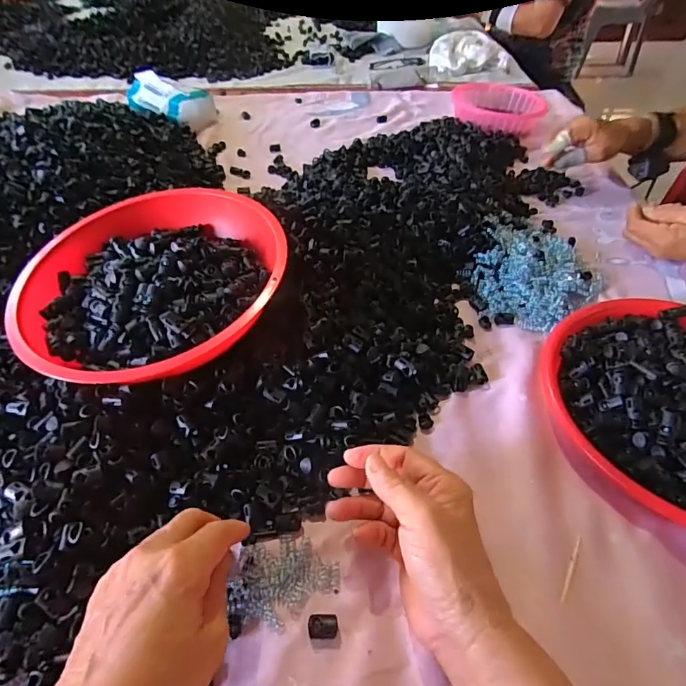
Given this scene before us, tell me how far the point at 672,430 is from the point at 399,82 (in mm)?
931

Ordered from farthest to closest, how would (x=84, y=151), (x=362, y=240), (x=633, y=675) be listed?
(x=84, y=151) → (x=362, y=240) → (x=633, y=675)

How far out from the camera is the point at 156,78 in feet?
2.799

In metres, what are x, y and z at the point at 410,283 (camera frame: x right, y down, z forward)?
(0.075, -0.065, 0.492)

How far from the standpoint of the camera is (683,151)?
2.380 ft

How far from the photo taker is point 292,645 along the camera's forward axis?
29.7 centimetres

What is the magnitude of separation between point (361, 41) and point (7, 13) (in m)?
1.029

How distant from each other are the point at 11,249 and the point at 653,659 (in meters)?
0.647

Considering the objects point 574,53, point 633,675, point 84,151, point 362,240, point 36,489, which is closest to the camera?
point 633,675

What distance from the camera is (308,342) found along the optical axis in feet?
1.349

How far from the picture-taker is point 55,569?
29.4 cm

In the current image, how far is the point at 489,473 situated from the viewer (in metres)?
0.375

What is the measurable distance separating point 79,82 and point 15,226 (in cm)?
80.1

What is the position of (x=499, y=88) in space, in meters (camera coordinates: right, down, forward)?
(0.311, -0.507, 0.892)

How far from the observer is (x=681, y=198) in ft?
2.702

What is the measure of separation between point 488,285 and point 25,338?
0.467m

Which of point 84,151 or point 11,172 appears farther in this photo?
point 84,151

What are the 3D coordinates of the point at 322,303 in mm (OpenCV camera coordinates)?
(-21, -40, 457)

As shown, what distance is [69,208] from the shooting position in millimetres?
500

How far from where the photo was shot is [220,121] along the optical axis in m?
0.884

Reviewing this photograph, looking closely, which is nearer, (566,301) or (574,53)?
(566,301)

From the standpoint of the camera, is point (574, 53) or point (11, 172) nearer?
point (11, 172)

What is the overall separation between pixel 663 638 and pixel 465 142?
67.5 centimetres
